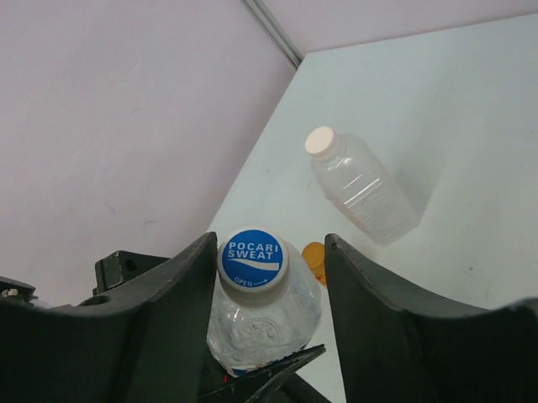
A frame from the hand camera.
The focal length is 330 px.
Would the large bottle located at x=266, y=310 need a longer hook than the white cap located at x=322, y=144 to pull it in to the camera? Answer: No
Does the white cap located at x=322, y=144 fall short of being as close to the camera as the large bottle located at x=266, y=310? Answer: Yes
